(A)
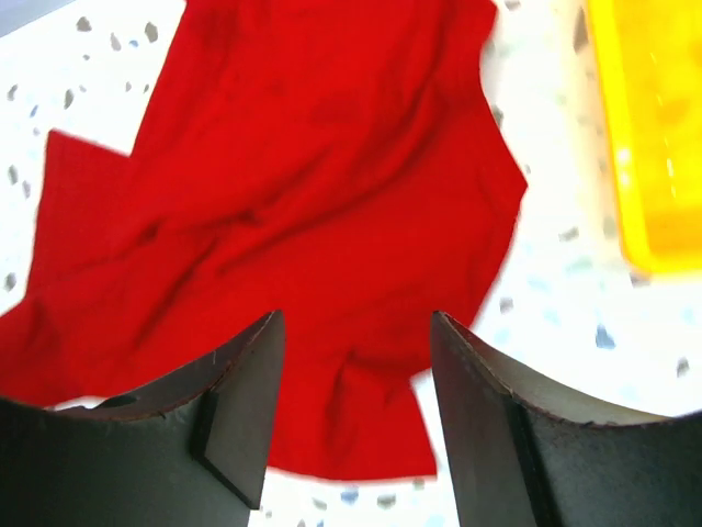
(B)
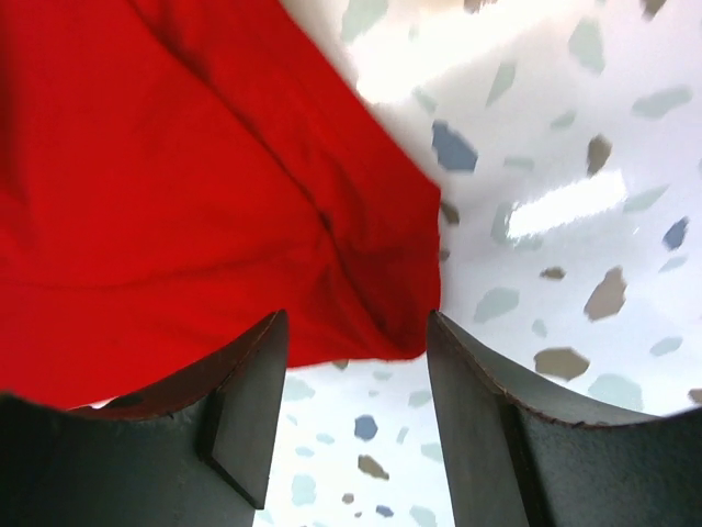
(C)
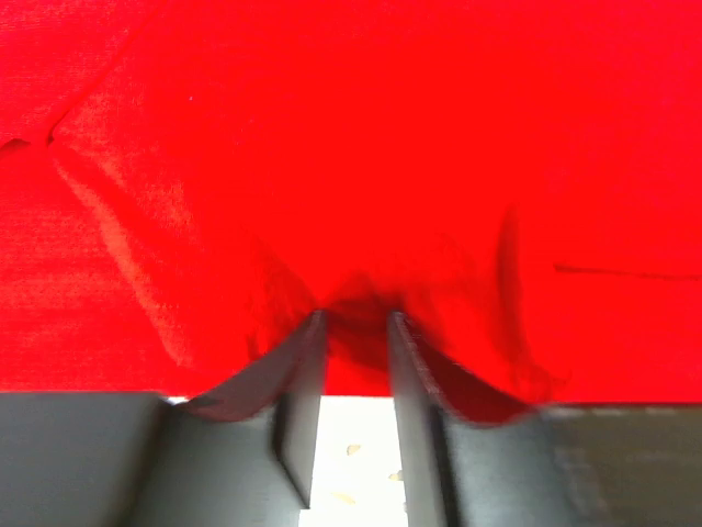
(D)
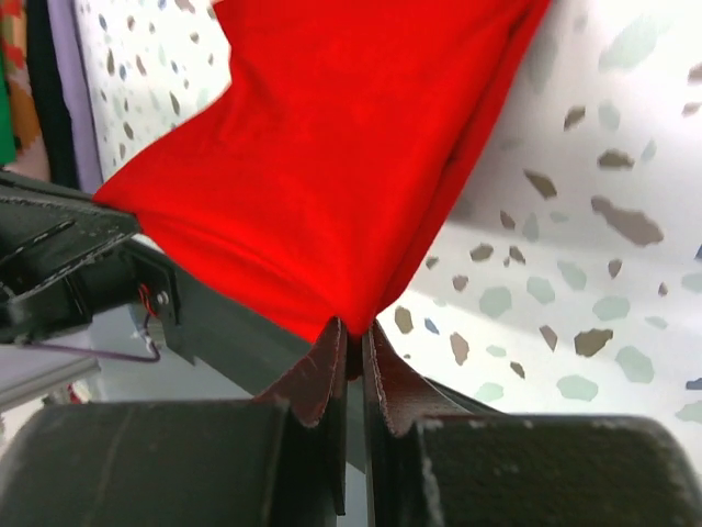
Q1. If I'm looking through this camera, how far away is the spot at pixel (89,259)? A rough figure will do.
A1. 257 millimetres.

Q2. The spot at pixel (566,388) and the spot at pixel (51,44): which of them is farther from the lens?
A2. The spot at pixel (51,44) sits farther back.

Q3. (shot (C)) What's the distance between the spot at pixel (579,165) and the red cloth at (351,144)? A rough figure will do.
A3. Estimated: 72 millimetres.

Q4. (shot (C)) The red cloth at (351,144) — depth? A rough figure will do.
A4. It's 140 millimetres away.

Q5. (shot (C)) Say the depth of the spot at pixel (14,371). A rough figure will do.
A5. That's 166 millimetres.

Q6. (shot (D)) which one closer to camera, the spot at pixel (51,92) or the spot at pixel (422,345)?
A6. I'd say the spot at pixel (422,345).

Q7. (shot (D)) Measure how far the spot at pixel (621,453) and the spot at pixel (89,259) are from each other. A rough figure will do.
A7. Close to 291 millimetres.

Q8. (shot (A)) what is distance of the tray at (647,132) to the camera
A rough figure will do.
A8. Estimated at 276 millimetres.

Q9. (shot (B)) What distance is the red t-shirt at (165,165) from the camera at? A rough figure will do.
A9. Looks like 178 millimetres.

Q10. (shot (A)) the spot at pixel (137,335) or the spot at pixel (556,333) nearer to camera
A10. The closer one is the spot at pixel (556,333).

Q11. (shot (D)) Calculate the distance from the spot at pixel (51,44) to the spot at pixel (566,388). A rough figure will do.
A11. Best guess: 575 millimetres.

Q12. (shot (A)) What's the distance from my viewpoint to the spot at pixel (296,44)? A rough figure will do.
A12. Roughly 332 millimetres from the viewpoint.

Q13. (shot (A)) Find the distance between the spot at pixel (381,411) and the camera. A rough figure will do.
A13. Estimated at 345 millimetres.

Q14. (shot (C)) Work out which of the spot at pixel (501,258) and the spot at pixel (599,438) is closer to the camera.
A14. The nearer one is the spot at pixel (599,438).

